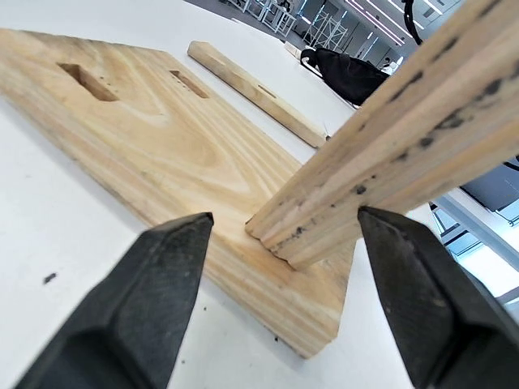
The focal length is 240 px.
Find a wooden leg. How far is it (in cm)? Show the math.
Location: (439, 125)
Edge pixels: (367, 101), (453, 186)
Size in pixels = √((453 - 367)² + (186 - 101)²) = 121 px
True size ≈ 4.2 cm
Depth = focal length × true size / size in pixels = 240 × 4.2 / 121 = 8.3 cm
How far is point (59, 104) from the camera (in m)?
0.122
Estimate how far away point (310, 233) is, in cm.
11.2
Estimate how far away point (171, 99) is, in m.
0.184
